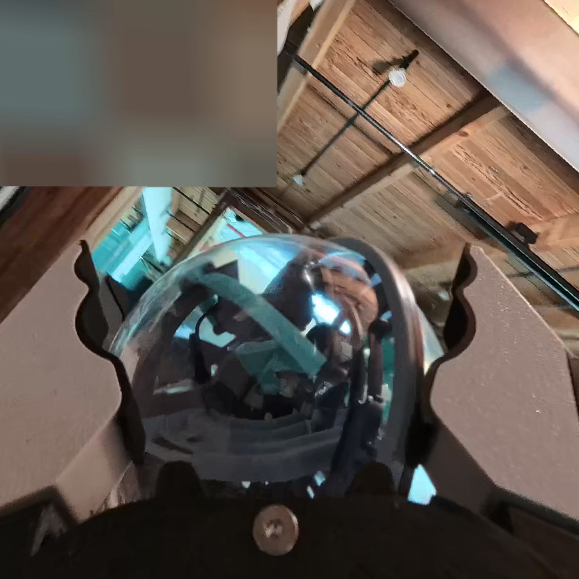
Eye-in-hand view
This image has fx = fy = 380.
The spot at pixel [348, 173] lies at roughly 4.4 m from the camera.
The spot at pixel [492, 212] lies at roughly 3.6 m from the camera.
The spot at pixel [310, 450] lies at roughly 0.1 m from the camera.
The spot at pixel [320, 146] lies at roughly 4.2 m from the camera.
